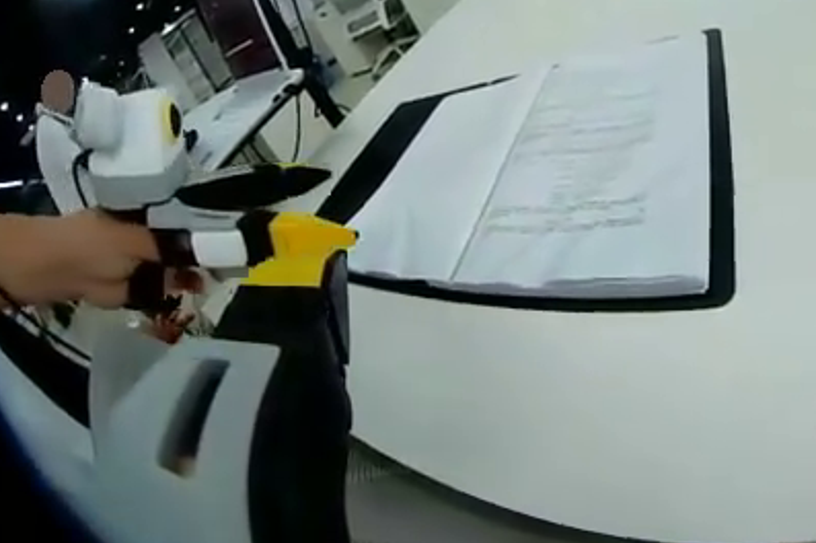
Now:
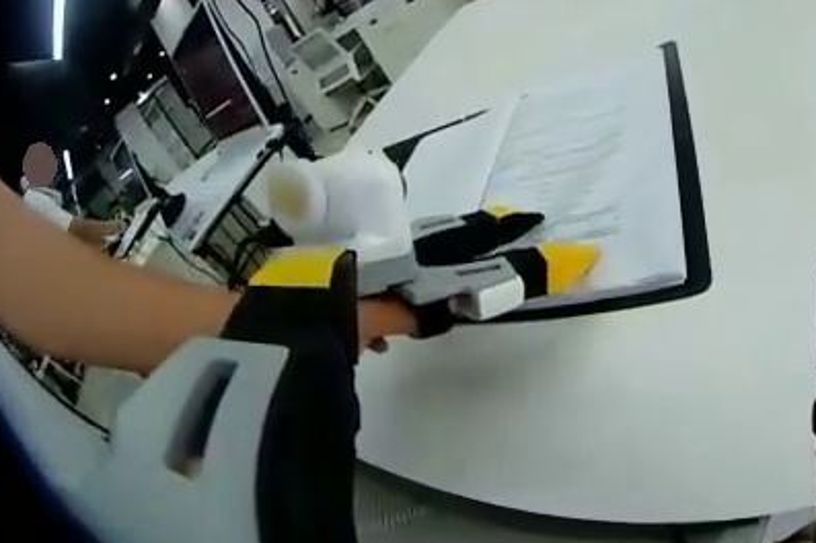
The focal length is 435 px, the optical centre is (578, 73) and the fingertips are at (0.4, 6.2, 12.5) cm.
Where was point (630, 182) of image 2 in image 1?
[659, 173]
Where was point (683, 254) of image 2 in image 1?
[708, 259]
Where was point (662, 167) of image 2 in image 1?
[694, 162]
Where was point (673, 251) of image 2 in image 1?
[697, 255]
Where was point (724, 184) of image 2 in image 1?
[758, 188]
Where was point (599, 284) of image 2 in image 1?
[617, 280]
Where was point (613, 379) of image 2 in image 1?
[622, 383]
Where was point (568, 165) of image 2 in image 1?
[595, 145]
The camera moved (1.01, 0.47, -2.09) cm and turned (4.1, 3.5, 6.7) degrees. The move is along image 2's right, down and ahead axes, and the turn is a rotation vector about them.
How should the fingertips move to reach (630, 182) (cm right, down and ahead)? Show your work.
In image 1: (659, 173)
Lens distortion: too large to triangulate
Depth by eye ~ 32.6 cm
Right of the camera ~ 4.0 cm
Down from the camera ~ 8.4 cm
From the fingertips = (right, down, depth) - fingertips = (4.0, 8.4, 32.6) - (0.4, 6.2, 12.5) = (3.6, 2.2, 20.1) cm
Between the fingers? no
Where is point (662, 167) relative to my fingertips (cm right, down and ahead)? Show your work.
In image 1: (694, 162)
Lens distortion: too large to triangulate
Depth by eye ~ 32.4 cm
Right of the camera ~ 6.5 cm
Down from the camera ~ 7.3 cm
From the fingertips = (right, down, depth) - fingertips = (6.5, 7.3, 32.4) - (0.4, 6.2, 12.5) = (6.1, 1.1, 19.9) cm
Between the fingers? no
